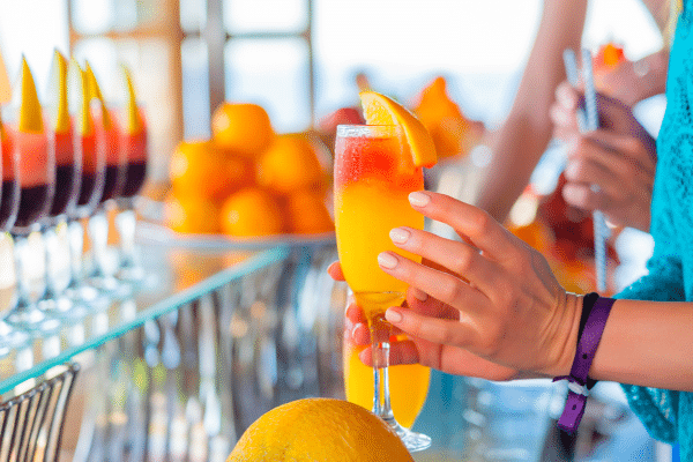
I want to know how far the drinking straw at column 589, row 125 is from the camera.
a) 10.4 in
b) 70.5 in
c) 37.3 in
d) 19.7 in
c) 37.3 in
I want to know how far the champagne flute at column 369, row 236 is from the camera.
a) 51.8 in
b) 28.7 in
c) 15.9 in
b) 28.7 in
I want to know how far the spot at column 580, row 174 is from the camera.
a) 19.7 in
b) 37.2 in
b) 37.2 in
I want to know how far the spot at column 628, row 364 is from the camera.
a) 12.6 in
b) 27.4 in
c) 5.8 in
b) 27.4 in
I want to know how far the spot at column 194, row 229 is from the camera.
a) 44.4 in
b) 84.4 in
a) 44.4 in
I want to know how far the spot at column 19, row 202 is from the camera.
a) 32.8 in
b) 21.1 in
a) 32.8 in
